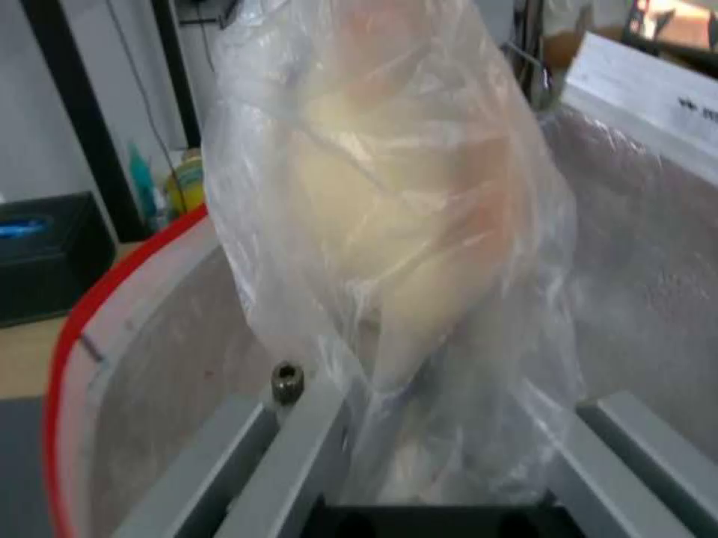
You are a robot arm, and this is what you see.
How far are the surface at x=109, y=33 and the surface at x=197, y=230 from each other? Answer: 107 cm
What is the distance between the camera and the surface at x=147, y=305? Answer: 19 cm
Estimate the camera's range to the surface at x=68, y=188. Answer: 76 cm
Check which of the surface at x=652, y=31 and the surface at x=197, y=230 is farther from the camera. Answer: The surface at x=652, y=31
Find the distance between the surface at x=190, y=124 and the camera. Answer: 127 cm
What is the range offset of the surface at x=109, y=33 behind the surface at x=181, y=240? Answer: 77 cm
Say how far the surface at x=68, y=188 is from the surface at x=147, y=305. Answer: 77 cm
